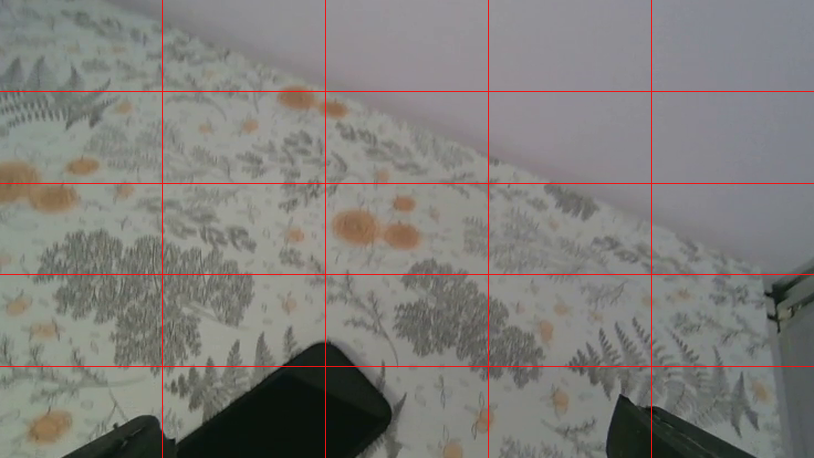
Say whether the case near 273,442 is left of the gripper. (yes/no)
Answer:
Yes
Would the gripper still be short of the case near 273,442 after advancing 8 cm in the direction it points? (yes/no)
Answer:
Yes
